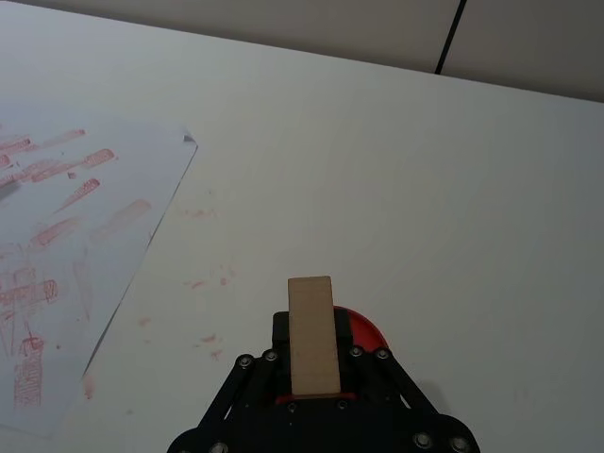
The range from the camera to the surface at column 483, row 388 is 0.192 m.
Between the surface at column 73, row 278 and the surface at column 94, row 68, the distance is 0.201 m.
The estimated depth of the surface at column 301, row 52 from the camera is 0.332 m.
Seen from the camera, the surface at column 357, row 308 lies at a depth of 0.215 m.
